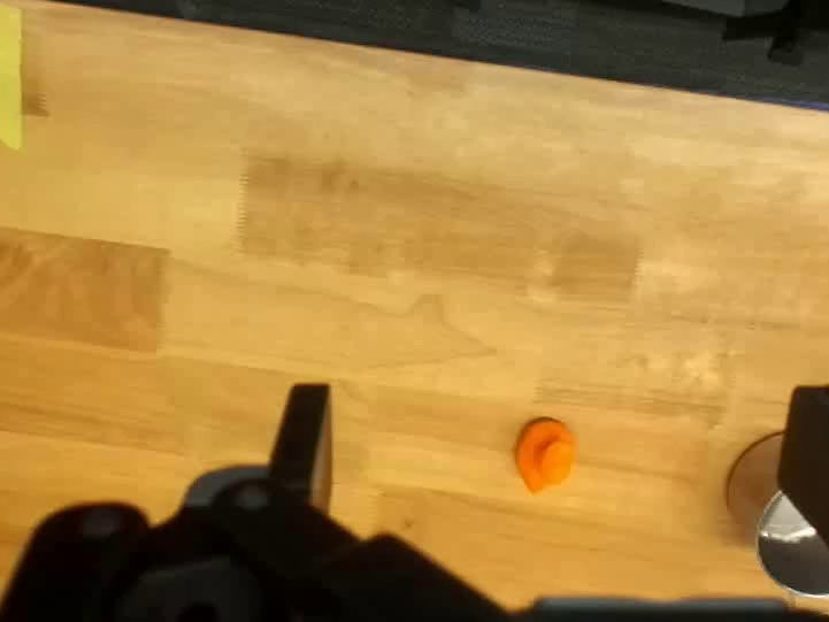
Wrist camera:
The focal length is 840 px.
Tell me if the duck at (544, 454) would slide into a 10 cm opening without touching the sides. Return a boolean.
true
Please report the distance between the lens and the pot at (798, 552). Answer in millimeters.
Close to 604 mm.
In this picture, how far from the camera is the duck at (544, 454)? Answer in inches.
I'd say 23.2 in.
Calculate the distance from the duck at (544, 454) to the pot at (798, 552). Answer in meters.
Close to 0.199 m.
